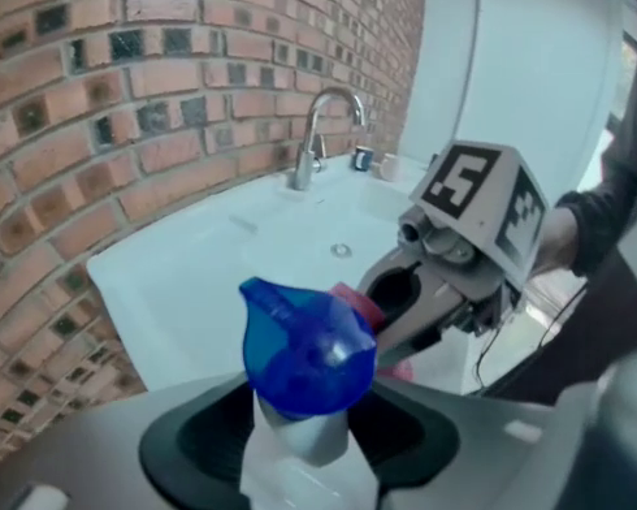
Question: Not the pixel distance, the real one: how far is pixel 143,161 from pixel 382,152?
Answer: About 1292 mm.

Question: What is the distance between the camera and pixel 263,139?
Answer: About 432 mm.

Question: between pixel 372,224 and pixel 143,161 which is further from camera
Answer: Pixel 372,224.

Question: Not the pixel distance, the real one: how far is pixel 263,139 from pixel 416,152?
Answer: About 1480 mm.

